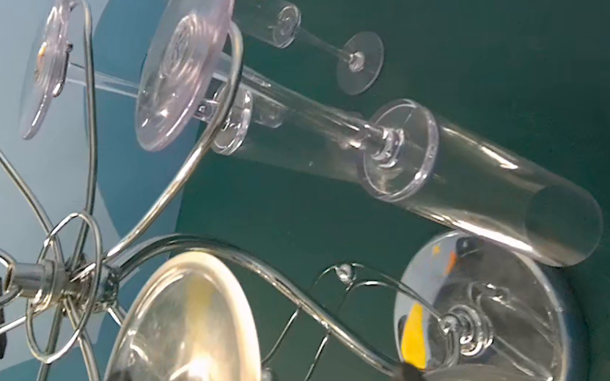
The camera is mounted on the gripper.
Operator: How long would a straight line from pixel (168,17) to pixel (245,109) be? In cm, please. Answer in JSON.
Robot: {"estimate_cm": 4.6}
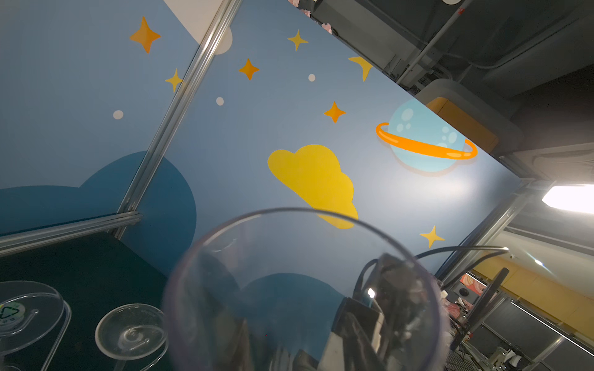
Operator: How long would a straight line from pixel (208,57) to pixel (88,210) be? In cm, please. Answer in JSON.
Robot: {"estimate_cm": 57.0}
